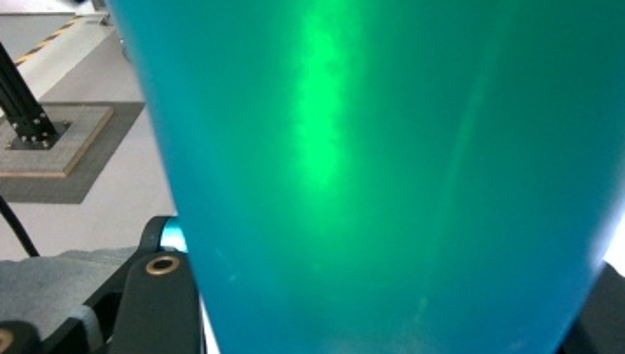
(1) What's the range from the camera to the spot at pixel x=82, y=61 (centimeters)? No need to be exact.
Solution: Approx. 206 cm
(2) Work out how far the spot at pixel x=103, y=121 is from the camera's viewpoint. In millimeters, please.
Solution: Approx. 1565 mm
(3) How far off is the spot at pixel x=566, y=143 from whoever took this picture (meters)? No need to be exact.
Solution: Approx. 0.04 m
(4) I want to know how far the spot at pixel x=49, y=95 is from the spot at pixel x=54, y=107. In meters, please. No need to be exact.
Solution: Approx. 0.18 m
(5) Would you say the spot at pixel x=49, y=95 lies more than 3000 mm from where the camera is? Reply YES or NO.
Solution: NO
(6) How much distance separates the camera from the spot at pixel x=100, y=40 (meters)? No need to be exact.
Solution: Approx. 2.28 m
